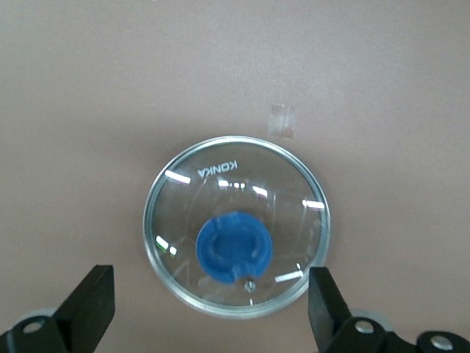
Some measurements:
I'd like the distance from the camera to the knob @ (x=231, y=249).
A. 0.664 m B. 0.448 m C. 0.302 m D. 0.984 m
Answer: C
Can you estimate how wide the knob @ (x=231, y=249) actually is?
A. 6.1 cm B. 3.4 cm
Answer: A
